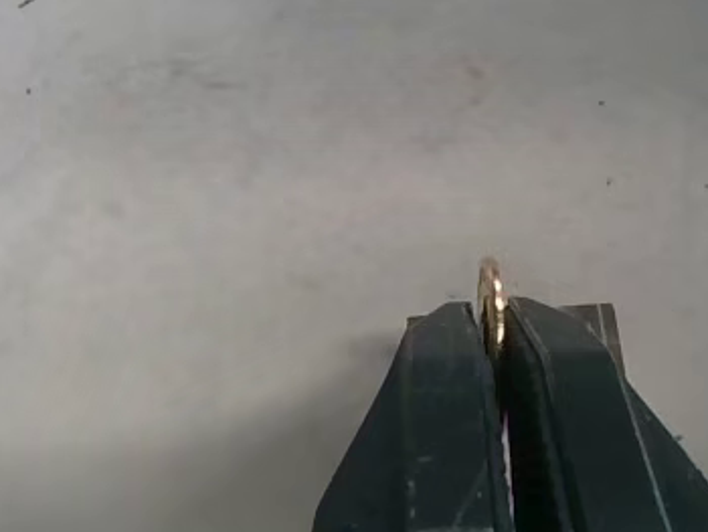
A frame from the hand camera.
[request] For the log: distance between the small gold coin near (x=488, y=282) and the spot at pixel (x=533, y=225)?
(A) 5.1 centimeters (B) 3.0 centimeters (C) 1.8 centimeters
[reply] B
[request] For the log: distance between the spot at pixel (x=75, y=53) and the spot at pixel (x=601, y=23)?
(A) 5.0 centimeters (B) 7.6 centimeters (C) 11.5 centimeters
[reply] C
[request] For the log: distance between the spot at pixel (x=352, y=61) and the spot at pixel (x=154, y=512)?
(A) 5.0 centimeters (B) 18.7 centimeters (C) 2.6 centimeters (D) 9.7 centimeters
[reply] D
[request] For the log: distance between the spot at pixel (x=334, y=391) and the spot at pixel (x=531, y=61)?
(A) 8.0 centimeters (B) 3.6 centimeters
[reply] A
